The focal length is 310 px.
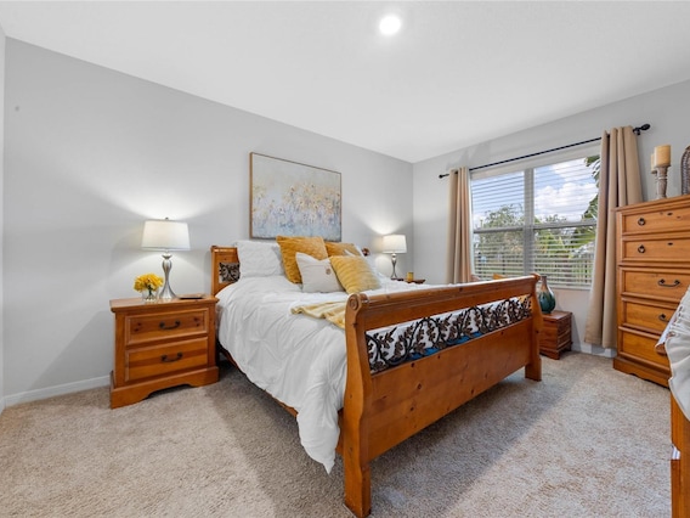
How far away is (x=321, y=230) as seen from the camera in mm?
3639

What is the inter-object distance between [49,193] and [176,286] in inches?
42.1

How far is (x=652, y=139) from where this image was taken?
107 inches

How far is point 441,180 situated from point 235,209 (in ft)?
9.41

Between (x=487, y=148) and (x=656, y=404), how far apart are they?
9.88 feet

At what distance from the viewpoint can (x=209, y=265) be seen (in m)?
2.93

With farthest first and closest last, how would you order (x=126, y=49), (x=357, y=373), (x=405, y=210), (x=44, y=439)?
(x=405, y=210), (x=126, y=49), (x=44, y=439), (x=357, y=373)

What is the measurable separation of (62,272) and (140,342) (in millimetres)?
832

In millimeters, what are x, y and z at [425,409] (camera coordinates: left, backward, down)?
(-391, -1488, 721)

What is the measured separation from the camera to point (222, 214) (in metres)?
3.01

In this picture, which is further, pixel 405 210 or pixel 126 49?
pixel 405 210

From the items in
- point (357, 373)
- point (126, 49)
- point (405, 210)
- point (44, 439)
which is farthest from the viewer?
point (405, 210)

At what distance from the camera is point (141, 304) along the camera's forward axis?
216cm

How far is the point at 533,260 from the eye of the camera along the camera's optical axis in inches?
141

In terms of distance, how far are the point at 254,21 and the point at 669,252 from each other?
330 centimetres

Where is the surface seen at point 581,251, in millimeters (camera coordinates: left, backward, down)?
(-2491, -3214, -84)

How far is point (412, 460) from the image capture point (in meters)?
1.50

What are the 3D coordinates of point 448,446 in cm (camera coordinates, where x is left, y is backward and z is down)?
(-54, -160, 97)

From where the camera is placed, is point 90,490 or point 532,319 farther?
point 532,319

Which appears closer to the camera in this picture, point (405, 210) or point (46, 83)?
point (46, 83)

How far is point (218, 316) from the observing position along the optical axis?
2660mm

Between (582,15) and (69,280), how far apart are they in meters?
3.87

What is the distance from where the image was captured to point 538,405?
79.2 inches
